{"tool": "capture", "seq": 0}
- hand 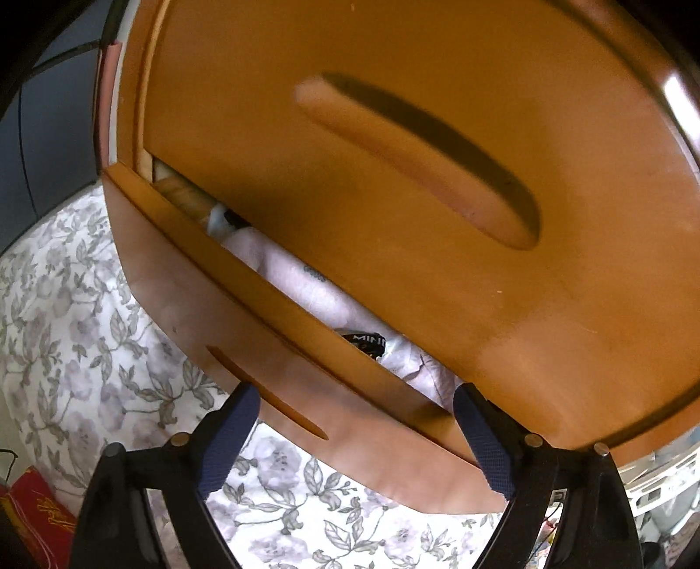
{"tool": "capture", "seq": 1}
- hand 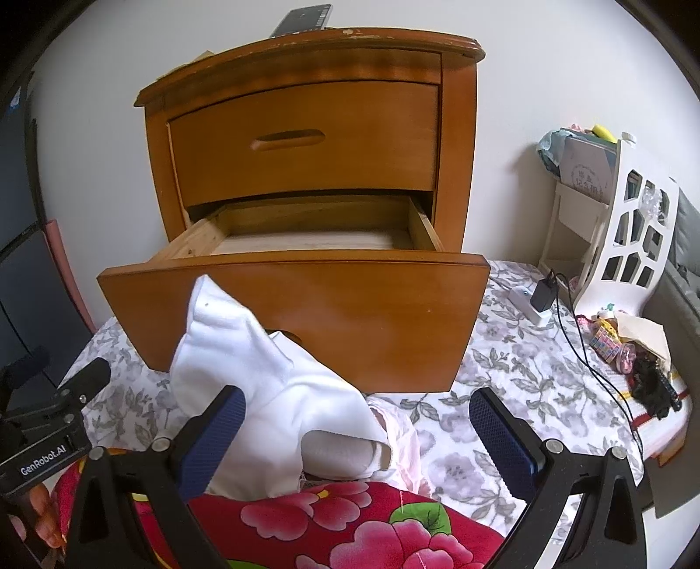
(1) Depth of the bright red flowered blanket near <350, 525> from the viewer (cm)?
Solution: Around 11.2 centimeters
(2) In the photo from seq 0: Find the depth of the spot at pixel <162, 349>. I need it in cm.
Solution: Around 30.1 centimeters
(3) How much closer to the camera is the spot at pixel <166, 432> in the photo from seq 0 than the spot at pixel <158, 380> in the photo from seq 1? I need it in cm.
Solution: 15.3 centimeters
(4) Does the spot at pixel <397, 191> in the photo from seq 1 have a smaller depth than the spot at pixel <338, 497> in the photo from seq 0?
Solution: No
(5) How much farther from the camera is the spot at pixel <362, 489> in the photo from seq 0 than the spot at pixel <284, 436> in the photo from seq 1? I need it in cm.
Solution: 10.6 centimeters
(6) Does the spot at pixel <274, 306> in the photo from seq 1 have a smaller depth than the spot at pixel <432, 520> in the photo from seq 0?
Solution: Yes
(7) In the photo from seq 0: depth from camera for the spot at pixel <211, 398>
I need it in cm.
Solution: Around 29.7 centimeters
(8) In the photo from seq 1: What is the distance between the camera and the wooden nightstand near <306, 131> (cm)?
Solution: Around 29.0 centimeters
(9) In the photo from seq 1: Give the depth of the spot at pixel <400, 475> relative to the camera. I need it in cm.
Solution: Around 26.5 centimeters
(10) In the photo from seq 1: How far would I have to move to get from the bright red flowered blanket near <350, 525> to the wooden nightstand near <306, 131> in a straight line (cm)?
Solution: Around 39.6 centimeters
